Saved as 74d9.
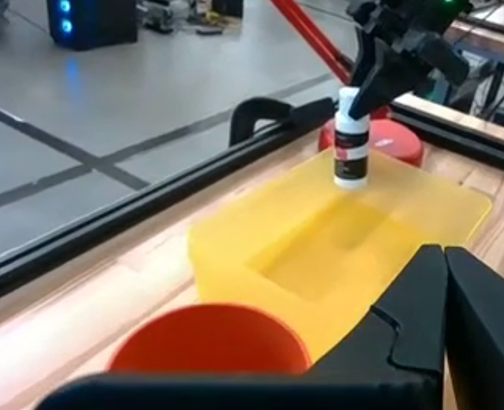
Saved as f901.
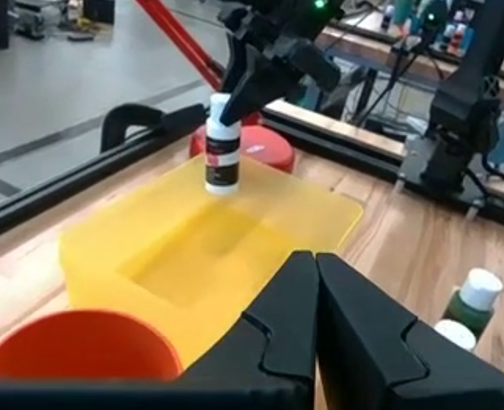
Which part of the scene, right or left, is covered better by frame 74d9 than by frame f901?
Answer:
left
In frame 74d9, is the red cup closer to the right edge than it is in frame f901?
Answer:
yes
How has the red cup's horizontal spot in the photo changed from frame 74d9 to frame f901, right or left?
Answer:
left
